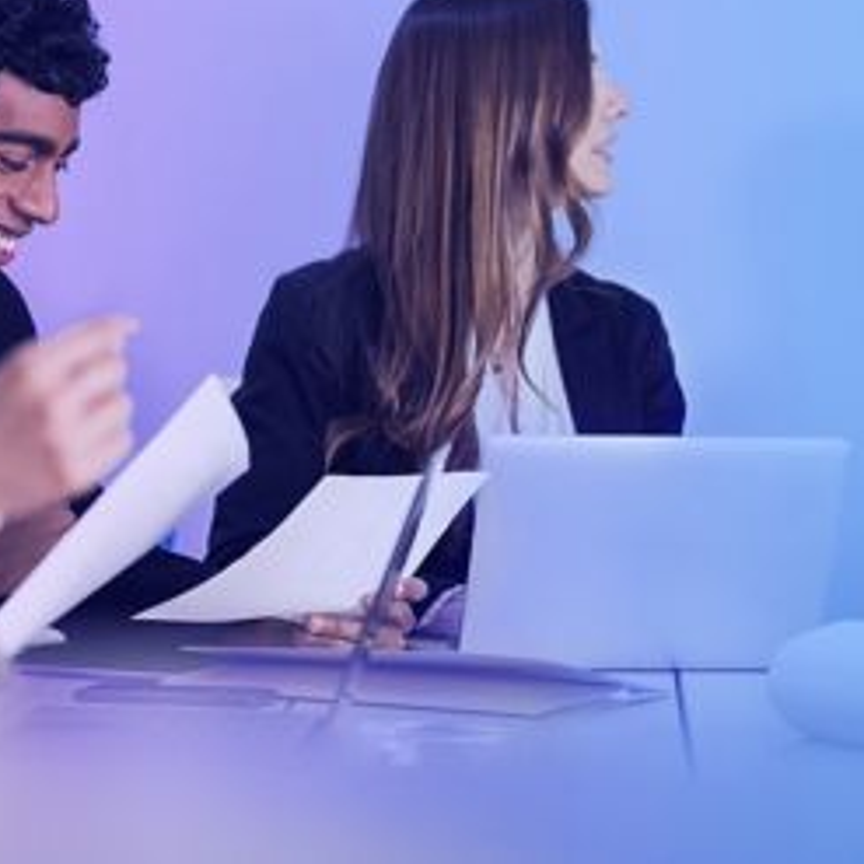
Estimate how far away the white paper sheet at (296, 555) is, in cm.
430.7
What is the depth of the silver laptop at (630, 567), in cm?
430.1
